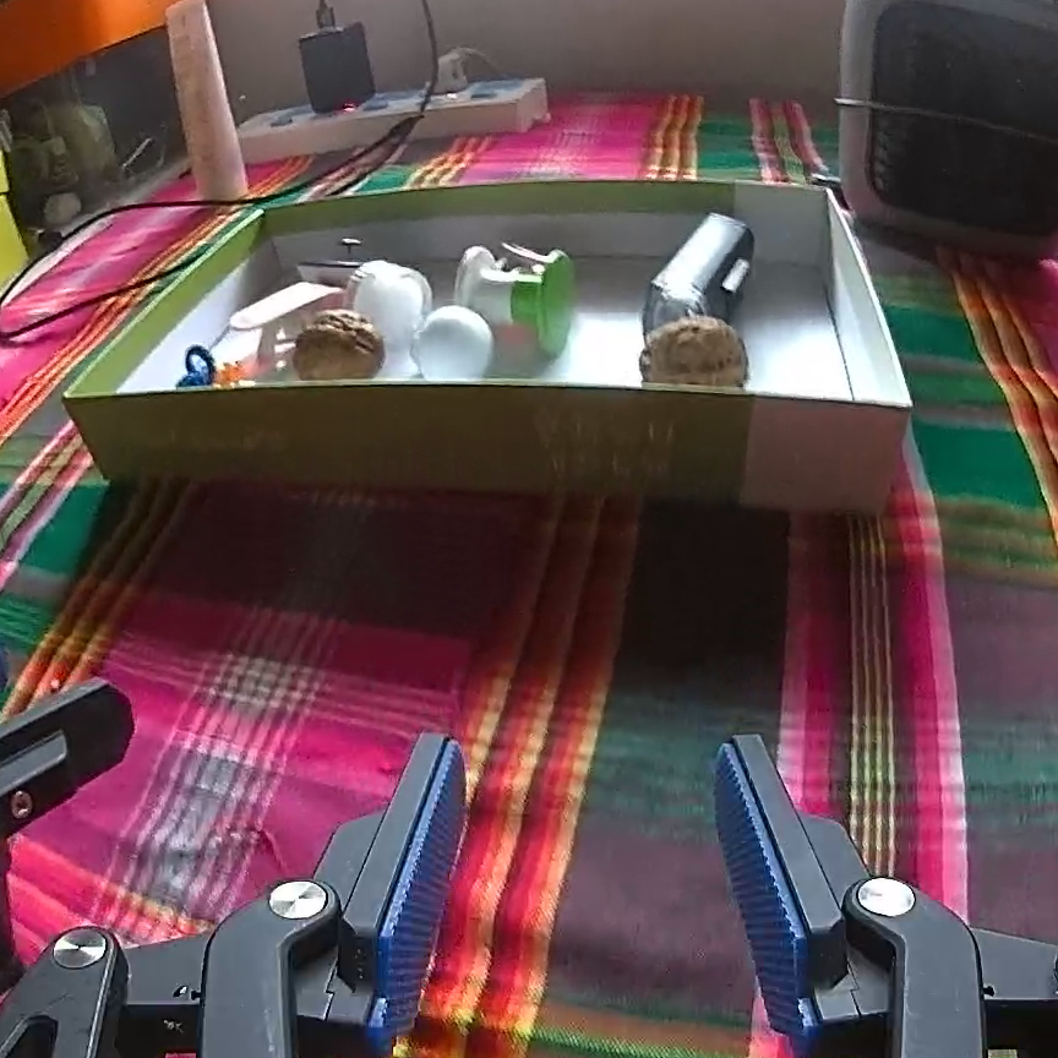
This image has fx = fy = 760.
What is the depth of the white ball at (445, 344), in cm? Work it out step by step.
Actual size ≈ 2.4 cm
Endpoints: (413, 344), (492, 344)
Apparent size = 492 − 413 = 79 px
Depth = focal length × actual size / apparent size = 760 × 2.4 / 79 = 23.1 cm
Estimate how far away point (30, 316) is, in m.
0.33
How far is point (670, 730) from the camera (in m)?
0.15
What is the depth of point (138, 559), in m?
0.19
